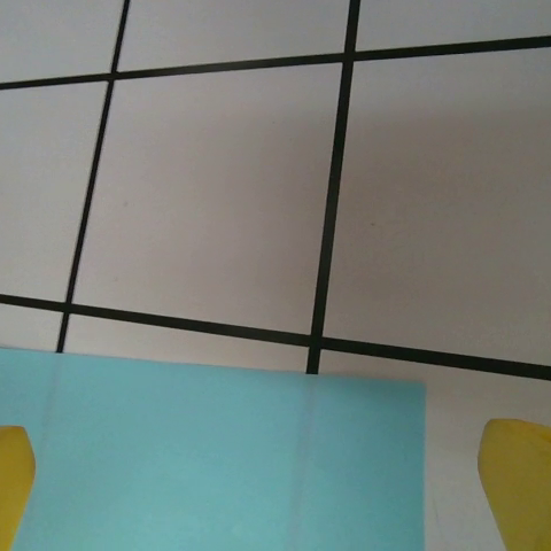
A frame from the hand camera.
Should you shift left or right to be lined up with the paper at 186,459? left
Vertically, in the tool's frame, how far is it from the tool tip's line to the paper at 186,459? down by 0.050 metres
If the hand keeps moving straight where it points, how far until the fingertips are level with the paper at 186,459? 0.042 metres
